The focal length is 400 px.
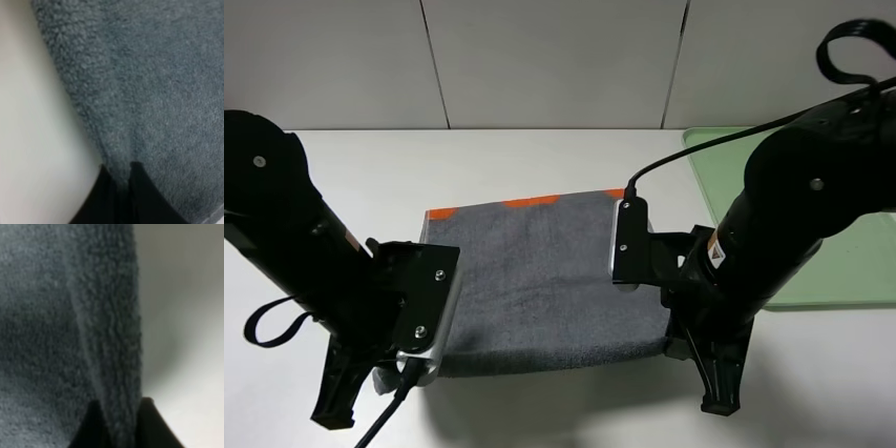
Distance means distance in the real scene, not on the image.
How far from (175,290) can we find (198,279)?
0.034 ft

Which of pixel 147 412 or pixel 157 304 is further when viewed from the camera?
pixel 157 304

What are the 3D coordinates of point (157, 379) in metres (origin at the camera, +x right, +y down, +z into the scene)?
(0.020, 0.019, 0.177)

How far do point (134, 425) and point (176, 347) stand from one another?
0.072 metres

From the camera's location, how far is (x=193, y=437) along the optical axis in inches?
7.12

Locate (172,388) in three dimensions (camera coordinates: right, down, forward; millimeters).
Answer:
(27, 23, 177)

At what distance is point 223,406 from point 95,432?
0.312ft

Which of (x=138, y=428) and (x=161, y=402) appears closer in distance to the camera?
(x=138, y=428)

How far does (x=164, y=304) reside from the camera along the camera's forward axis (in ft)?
0.564

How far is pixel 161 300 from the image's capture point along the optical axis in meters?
0.172

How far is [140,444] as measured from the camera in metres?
0.103

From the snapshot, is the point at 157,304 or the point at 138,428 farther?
the point at 157,304

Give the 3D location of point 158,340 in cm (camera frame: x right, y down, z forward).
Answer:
(2.0, 0.2, 17.4)

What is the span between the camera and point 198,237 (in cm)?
16.8

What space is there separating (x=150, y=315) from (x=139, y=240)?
1.26 inches

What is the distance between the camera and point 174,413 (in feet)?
0.587

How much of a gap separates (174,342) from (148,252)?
40mm

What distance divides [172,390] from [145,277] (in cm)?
5.1

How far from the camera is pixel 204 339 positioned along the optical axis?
175 mm

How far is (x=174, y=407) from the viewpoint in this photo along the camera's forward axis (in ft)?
0.585

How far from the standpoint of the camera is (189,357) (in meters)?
0.176
